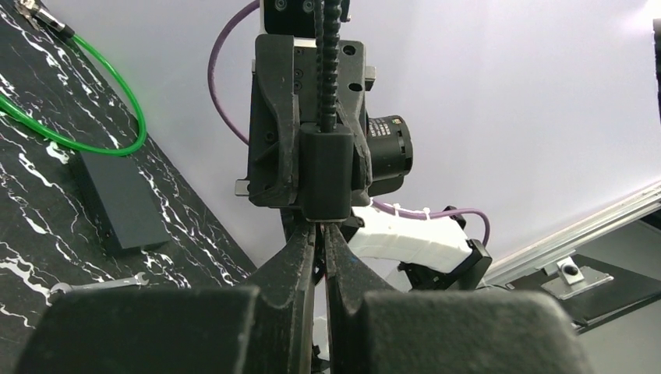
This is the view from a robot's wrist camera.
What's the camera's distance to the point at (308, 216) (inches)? Around 4.7 in.
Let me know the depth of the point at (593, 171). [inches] It's 30.2 in away.
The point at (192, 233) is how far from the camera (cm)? 66.1 cm.
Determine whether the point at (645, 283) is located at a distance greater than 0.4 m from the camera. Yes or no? yes
